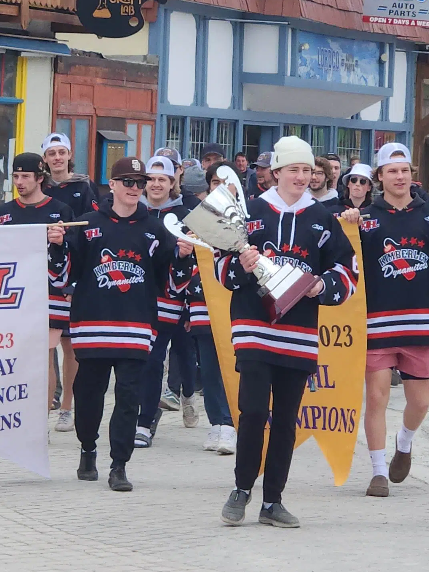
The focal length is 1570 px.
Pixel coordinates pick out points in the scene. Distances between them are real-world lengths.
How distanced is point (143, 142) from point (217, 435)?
1354 cm

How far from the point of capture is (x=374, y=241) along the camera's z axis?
9.02 meters

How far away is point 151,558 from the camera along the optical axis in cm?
708

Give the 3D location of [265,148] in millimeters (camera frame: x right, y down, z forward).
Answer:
(896, -2395, 27476)

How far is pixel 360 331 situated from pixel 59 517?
7.69 feet

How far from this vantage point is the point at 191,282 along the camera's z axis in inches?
410

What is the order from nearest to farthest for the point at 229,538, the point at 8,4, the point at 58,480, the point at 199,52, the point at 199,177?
the point at 229,538 < the point at 58,480 < the point at 199,177 < the point at 8,4 < the point at 199,52

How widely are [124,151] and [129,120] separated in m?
0.49

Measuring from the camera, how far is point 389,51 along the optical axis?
103ft

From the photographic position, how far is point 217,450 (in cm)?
1042

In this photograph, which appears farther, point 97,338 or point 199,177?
point 199,177

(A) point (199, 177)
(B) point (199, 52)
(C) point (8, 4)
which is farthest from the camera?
(B) point (199, 52)

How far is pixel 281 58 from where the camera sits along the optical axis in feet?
86.8

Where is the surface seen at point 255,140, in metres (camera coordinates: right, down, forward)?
(0.71, -2.51, 27.23)

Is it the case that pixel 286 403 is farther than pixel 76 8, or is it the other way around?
pixel 76 8

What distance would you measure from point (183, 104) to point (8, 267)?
16.0 meters

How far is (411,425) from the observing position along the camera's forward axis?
30.0ft

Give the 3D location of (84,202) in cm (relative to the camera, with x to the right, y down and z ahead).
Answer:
(-93, -60, 1118)

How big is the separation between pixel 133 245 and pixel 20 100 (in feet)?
40.3

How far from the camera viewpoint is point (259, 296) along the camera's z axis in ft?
25.7

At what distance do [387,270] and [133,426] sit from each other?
1.71 metres

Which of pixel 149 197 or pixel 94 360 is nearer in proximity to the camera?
pixel 94 360

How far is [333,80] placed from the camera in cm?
2871
